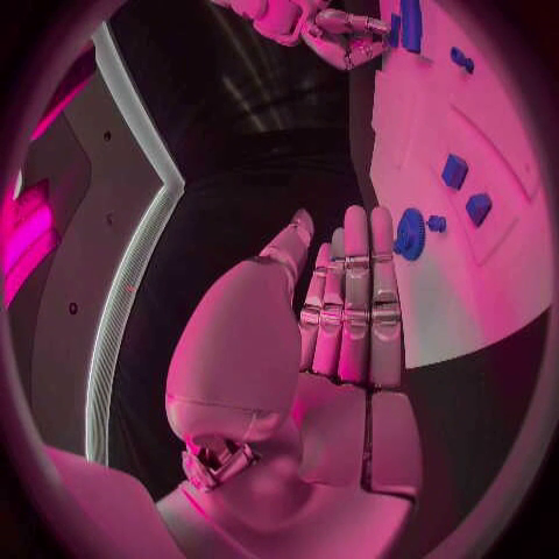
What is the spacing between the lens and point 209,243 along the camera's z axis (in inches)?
35.58

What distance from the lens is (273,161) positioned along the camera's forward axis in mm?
1057

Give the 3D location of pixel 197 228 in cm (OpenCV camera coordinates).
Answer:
(-59.3, -28.5, 99.9)

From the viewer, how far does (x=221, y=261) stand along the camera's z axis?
82.1 centimetres

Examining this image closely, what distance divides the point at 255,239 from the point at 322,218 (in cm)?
35.3

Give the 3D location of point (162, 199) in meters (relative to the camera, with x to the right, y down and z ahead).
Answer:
(-1.112, -0.595, 1.155)

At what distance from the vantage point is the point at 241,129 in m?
0.898

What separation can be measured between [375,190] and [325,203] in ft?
1.606

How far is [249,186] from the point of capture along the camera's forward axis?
3.310 ft

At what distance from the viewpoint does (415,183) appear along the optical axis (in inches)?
6.05

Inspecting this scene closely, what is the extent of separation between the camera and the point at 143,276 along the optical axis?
1.002 metres

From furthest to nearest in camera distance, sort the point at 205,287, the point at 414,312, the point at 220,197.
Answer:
the point at 220,197 > the point at 205,287 > the point at 414,312

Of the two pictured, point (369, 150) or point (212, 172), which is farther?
point (212, 172)

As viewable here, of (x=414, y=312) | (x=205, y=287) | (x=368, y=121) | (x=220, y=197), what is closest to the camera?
(x=414, y=312)

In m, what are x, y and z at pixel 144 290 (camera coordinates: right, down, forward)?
(-1.045, 0.069, 0.939)

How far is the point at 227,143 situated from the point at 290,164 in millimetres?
514

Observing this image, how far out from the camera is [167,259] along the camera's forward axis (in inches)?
38.74

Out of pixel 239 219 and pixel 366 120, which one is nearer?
pixel 366 120

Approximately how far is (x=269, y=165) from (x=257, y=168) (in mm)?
95

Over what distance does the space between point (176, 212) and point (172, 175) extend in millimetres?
371

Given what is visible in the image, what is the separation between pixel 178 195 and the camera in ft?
4.189

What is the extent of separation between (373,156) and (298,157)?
2.729 feet

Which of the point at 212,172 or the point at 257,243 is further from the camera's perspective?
the point at 212,172
